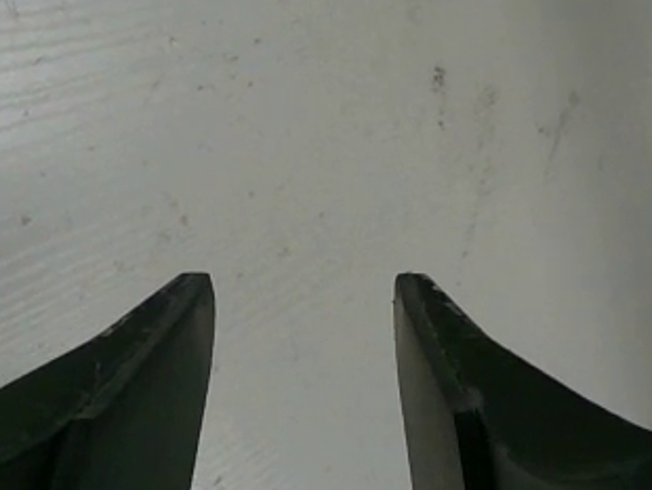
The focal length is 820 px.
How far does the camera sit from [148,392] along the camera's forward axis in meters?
0.108

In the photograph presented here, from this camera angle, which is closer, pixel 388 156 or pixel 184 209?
pixel 184 209

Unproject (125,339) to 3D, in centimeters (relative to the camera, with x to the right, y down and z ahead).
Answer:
(-2.7, 1.2, 10.9)

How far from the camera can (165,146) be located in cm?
22.1

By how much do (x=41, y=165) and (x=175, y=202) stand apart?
3.8 centimetres

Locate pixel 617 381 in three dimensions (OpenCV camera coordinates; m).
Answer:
(0.132, 0.061, 0.373)

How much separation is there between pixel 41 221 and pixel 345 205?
10.3 centimetres

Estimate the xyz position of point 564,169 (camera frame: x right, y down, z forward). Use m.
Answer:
(0.106, -0.034, 0.364)

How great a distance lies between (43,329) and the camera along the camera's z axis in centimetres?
19.2

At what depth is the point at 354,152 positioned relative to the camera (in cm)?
27.1

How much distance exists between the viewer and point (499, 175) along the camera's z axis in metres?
0.329

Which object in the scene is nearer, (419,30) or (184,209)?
(184,209)

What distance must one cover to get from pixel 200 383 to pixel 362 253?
0.423ft

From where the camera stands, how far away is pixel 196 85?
0.756ft

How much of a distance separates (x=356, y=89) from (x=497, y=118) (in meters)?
0.082

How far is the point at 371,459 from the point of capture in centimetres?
26.0

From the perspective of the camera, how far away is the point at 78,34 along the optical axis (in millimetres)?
206

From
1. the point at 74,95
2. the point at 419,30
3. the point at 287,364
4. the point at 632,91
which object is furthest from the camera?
the point at 632,91

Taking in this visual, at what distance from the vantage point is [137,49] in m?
0.218

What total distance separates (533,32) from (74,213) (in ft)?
0.778

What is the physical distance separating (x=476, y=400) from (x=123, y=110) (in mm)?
153

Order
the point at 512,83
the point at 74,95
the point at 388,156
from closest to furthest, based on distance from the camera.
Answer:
1. the point at 74,95
2. the point at 388,156
3. the point at 512,83

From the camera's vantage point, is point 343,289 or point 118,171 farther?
point 343,289
